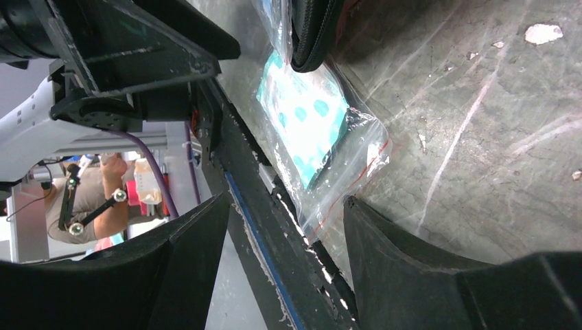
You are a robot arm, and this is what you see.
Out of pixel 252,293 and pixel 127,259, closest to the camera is pixel 127,259.
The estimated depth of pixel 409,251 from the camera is 7.8 centimetres.
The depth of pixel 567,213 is 7.8 centimetres.
